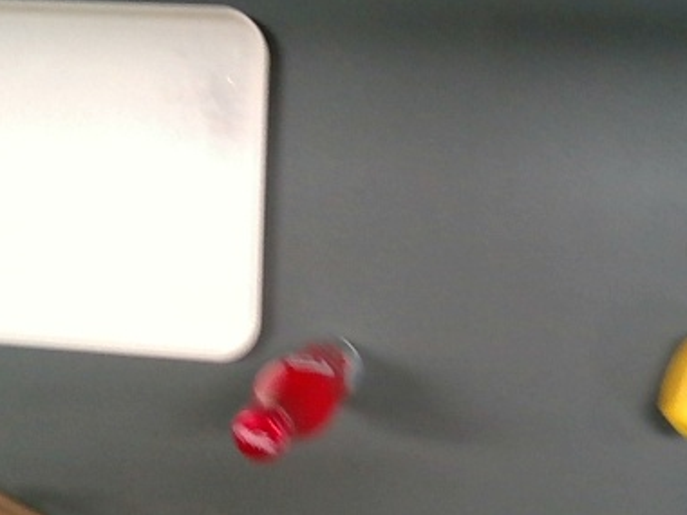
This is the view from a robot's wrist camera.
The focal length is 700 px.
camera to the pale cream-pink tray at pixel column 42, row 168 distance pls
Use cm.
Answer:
Depth: 58.1 centimeters.
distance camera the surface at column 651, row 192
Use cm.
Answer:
50.9 centimeters from the camera.
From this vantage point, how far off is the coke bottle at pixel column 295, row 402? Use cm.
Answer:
The coke bottle at pixel column 295, row 402 sits about 41.5 centimeters away.
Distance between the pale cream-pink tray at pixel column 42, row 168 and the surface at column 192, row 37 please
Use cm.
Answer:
15.9 centimeters
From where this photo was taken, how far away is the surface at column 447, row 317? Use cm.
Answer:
Around 53.6 centimeters.
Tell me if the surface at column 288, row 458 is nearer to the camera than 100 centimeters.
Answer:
yes
